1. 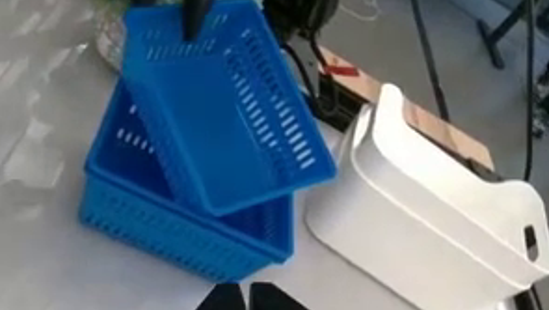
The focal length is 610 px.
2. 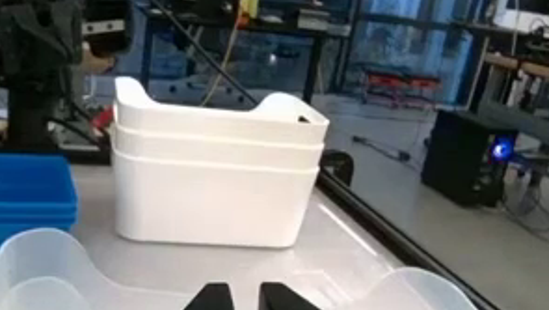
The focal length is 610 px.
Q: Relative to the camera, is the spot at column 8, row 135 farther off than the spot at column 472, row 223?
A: No
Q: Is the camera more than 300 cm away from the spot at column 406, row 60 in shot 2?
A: Yes
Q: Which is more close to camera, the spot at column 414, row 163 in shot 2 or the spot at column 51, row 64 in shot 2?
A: spot at column 51, row 64 in shot 2
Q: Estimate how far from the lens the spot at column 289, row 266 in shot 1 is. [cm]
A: 50.1
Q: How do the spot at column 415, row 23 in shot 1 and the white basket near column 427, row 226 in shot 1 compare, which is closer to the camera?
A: white basket near column 427, row 226 in shot 1
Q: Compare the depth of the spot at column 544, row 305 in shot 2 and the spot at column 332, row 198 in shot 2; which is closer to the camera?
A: spot at column 332, row 198 in shot 2
